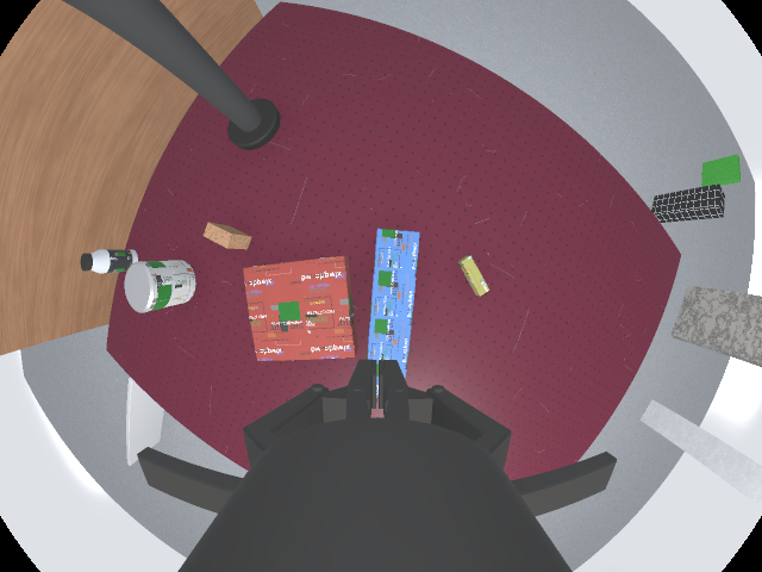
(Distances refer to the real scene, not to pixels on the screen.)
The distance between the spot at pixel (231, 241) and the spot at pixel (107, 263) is 11 in.
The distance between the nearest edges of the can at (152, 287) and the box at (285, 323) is 5 in.
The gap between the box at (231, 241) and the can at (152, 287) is 3 in.
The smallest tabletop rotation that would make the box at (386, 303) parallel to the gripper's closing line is 86°.
